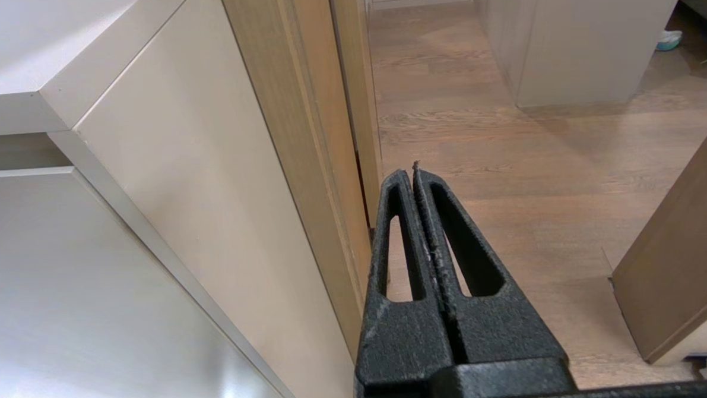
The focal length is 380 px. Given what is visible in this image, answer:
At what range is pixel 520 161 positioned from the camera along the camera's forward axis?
1.43 meters

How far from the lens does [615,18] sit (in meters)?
1.31

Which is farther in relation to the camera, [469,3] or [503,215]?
[469,3]

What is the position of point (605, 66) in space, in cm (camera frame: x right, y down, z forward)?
(99.6, -52.2, 146.8)

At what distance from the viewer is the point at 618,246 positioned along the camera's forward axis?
3.773ft

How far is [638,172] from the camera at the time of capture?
4.395 feet

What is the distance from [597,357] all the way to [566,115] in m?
1.02

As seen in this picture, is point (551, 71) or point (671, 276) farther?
point (551, 71)

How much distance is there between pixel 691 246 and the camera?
0.71 meters

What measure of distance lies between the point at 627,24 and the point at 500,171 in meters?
0.69

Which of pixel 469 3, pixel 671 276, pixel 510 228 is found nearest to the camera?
pixel 671 276

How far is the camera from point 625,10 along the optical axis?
1.29 metres

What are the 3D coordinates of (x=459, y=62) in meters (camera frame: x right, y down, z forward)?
(0.541, -0.700, 1.936)

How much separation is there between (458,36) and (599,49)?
854mm

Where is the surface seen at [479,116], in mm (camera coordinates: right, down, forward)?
(543, -354, 1630)

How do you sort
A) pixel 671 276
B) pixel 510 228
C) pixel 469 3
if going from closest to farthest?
1. pixel 671 276
2. pixel 510 228
3. pixel 469 3

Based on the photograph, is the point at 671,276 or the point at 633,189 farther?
the point at 633,189

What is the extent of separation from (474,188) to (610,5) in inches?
30.83

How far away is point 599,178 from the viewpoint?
1.34 meters

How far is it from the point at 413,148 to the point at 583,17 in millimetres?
759

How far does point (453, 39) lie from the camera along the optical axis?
210.1 centimetres

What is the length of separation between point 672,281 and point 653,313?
123mm

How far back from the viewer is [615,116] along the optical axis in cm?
154.8
